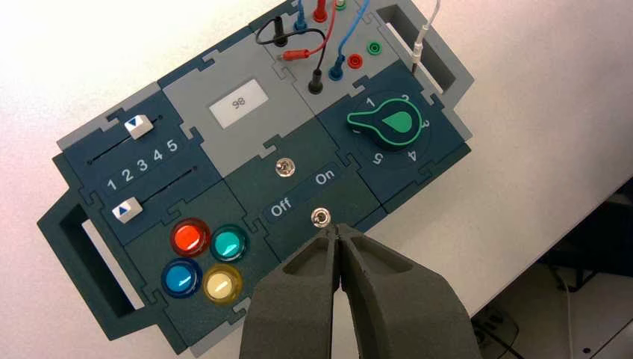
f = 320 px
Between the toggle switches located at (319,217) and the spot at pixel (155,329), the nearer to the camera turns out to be the toggle switches located at (319,217).
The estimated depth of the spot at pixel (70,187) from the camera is 0.271 m.
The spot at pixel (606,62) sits 0.416 m from the camera.
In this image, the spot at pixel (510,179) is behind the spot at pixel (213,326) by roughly 0.123 m.
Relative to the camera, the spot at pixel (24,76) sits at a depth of 0.371 m.
